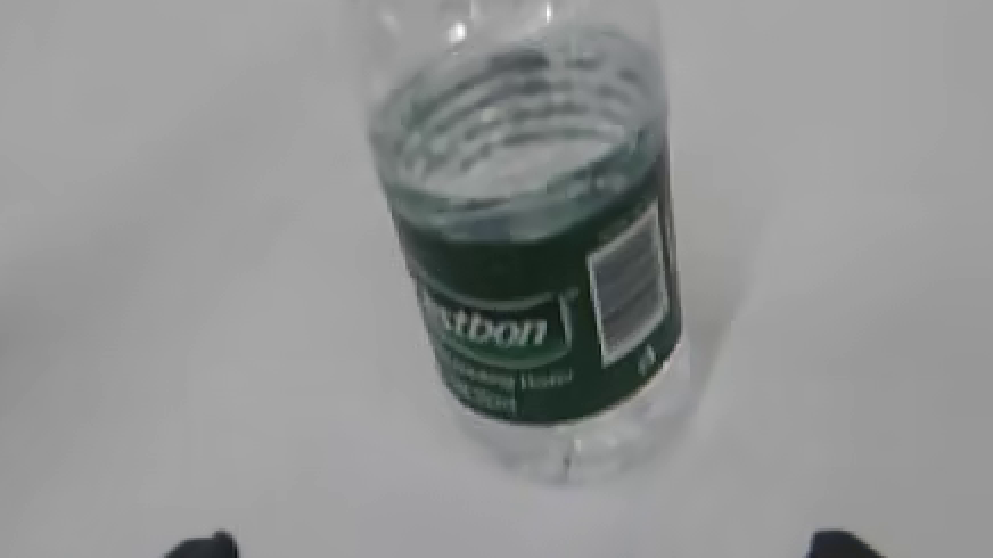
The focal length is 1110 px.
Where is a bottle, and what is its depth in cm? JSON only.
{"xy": [502, 14], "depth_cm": 18.8}
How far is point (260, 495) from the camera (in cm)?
27.3
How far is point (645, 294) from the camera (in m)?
0.224
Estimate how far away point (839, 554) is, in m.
0.107
